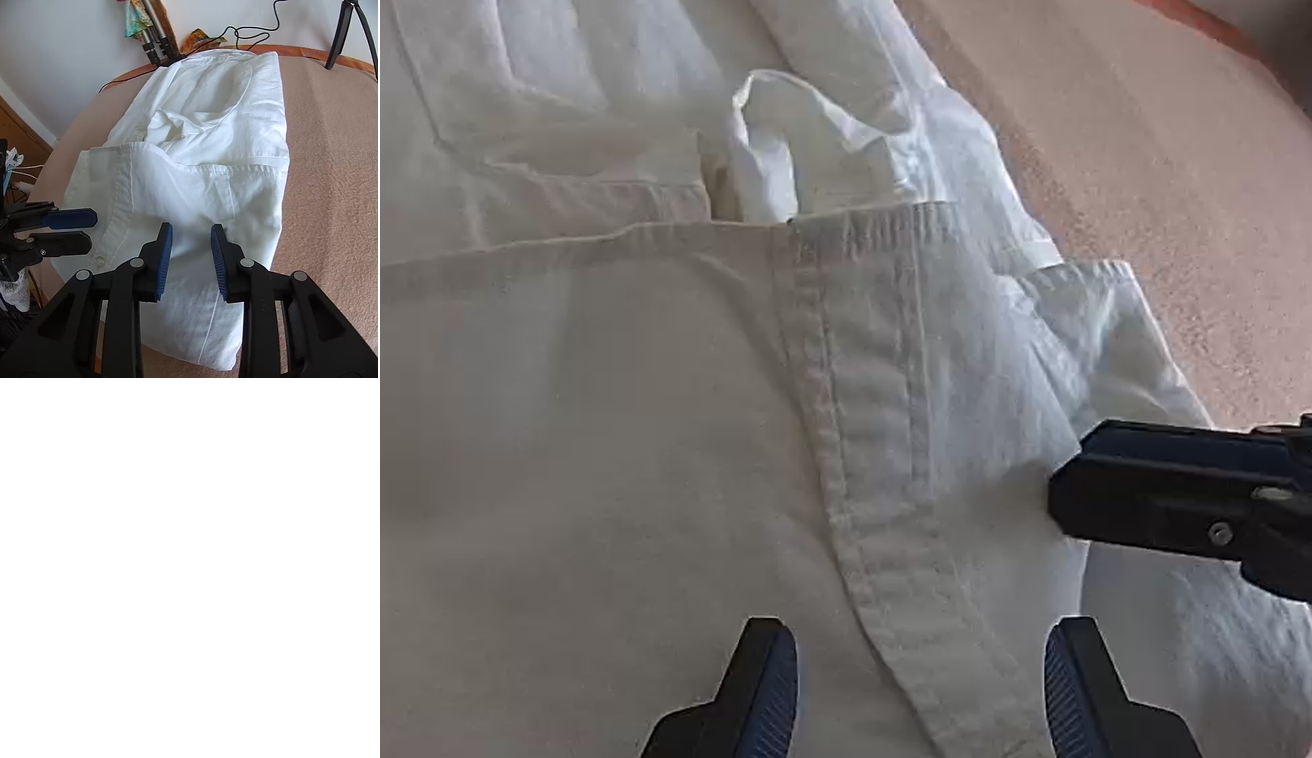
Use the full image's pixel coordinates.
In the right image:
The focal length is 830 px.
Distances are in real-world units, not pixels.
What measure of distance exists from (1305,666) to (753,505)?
147 mm

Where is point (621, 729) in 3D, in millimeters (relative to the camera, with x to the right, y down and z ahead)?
(-36, 53, 117)

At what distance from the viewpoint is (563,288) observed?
0.476 feet

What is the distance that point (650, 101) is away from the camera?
212 mm

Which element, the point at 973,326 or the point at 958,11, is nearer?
the point at 973,326

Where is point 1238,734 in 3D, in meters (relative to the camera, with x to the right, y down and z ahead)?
(0.093, 0.084, 0.169)

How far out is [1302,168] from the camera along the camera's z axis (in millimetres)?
542

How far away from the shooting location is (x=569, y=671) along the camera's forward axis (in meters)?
0.118

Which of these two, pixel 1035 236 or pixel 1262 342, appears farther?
pixel 1262 342

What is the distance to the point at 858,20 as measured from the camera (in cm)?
26.2

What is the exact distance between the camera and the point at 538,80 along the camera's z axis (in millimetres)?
198

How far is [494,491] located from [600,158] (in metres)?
0.074

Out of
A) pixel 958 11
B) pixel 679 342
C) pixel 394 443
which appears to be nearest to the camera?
pixel 394 443

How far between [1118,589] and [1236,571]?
0.036m

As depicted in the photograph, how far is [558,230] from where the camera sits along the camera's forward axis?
0.496ft

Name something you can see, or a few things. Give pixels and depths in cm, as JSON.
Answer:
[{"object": "button placket", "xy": [898, 501], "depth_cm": 15.6}, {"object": "shirt", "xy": [560, 501], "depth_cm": 13.0}]

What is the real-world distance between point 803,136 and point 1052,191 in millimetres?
152

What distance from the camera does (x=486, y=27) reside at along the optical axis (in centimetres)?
17.7
